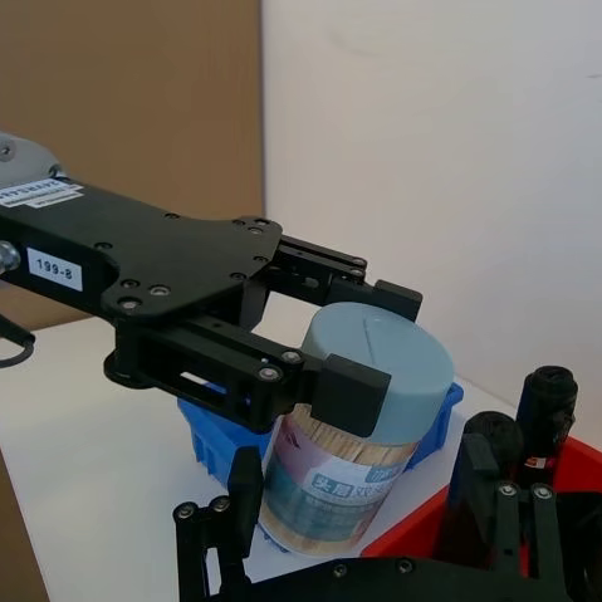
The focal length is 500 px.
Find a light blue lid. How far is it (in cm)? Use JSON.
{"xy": [365, 333], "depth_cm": 15.7}
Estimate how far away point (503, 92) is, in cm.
51.8
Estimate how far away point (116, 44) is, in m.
0.66
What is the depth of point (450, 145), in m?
0.58
